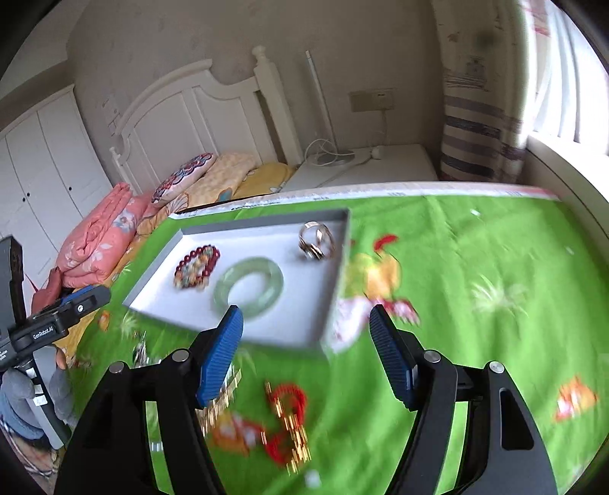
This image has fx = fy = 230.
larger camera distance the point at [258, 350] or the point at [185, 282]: The point at [185, 282]
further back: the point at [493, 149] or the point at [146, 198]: The point at [146, 198]
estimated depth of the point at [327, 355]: 16.0 centimetres
